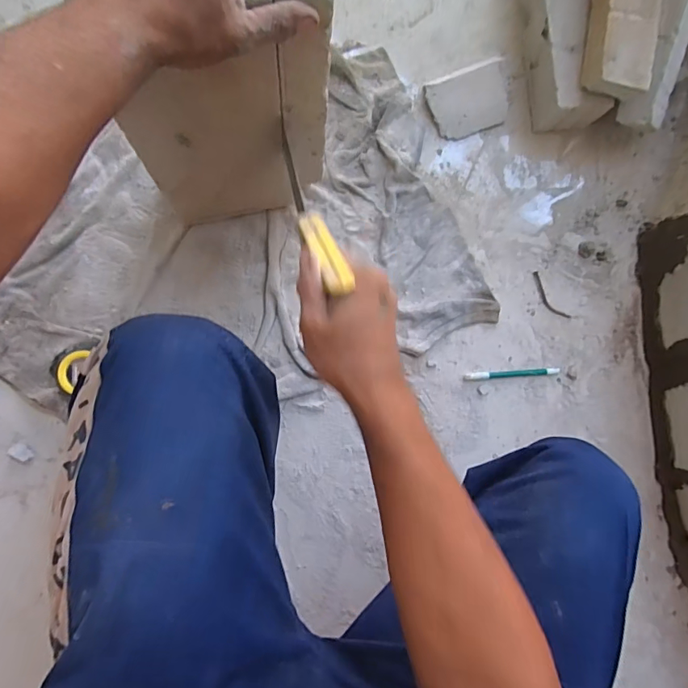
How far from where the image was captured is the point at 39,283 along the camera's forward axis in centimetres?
61.6

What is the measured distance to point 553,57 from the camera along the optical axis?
64.1 cm

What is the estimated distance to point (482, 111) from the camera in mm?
692

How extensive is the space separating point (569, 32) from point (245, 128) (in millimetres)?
485

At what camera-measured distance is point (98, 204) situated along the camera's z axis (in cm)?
62.6

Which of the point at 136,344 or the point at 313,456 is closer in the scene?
the point at 136,344

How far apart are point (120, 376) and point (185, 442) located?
7.4cm

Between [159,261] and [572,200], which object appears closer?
[159,261]

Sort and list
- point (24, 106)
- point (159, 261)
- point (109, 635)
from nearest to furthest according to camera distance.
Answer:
point (24, 106) < point (109, 635) < point (159, 261)

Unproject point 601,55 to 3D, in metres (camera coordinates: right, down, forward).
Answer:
(0.335, -0.376, 0.605)

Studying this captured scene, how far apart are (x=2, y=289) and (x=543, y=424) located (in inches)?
30.57

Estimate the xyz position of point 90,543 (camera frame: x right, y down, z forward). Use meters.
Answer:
(-0.190, 0.149, 0.347)

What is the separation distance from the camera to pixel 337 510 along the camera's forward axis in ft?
2.202

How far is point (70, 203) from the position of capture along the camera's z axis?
0.617 m

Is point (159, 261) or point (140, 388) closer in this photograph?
point (140, 388)

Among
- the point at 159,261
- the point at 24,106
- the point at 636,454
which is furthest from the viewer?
the point at 636,454

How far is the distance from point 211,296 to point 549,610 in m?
0.529

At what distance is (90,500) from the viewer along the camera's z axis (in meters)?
0.353

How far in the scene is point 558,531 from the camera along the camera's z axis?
415mm

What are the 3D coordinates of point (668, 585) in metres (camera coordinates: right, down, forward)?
(0.494, 0.367, 0.706)

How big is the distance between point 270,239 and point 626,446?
623mm

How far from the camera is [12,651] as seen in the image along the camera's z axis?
66.5 cm

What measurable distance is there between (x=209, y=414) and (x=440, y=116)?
0.560 meters
